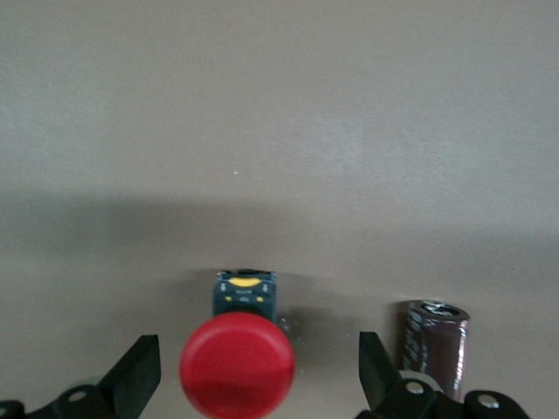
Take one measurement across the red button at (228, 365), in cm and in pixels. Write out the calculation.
Real size ≈ 3.8 cm
Edge pixels: (180, 365), (293, 365)
Size in the image = 293 − 180 = 113 px
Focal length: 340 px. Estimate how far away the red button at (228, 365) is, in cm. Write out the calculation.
Distance = focal length × real size / size in the image = 340 × 3.8 / 113 = 11.4 cm
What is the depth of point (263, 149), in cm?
17.9
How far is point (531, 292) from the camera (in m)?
0.194
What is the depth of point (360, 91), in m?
0.179
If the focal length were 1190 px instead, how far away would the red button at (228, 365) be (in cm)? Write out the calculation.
Distance = focal length × real size / size in the image = 1190 × 3.8 / 113 = 40.0 cm
